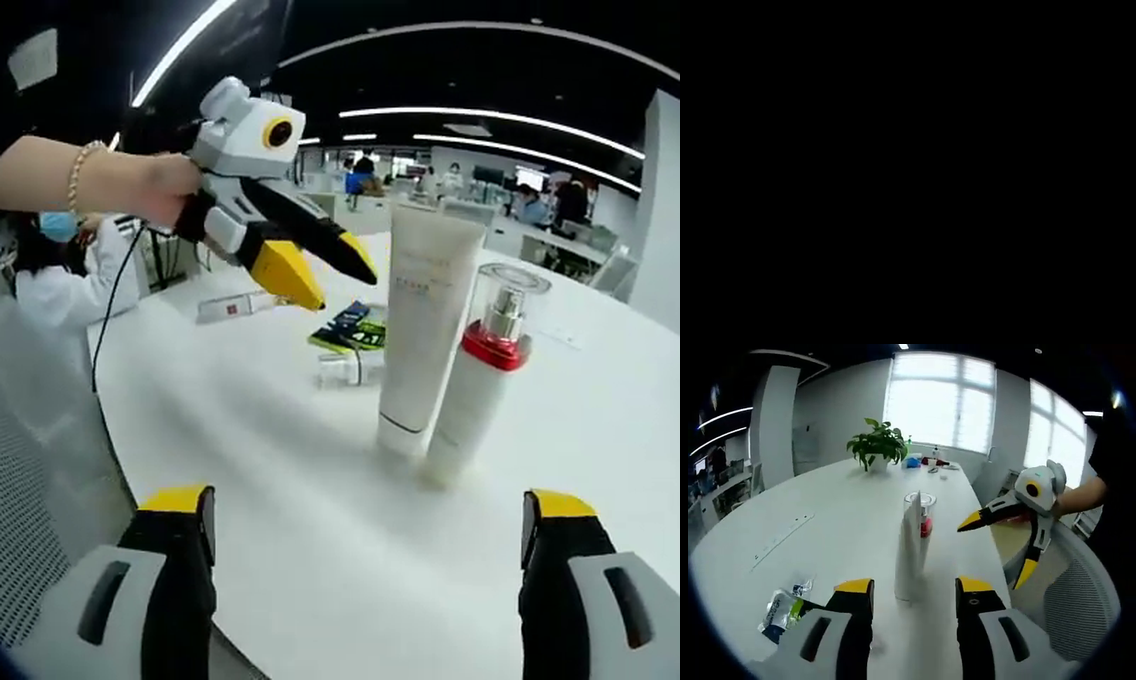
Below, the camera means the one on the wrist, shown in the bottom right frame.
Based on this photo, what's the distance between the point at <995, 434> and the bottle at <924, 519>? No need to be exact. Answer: 239 cm.
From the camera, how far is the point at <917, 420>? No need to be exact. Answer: 202 cm.
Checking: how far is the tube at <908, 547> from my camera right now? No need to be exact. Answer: 13 cm.
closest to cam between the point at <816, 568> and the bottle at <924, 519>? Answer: The bottle at <924, 519>.
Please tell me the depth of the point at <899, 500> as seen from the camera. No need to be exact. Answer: 57 cm.
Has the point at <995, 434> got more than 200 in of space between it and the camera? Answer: No.
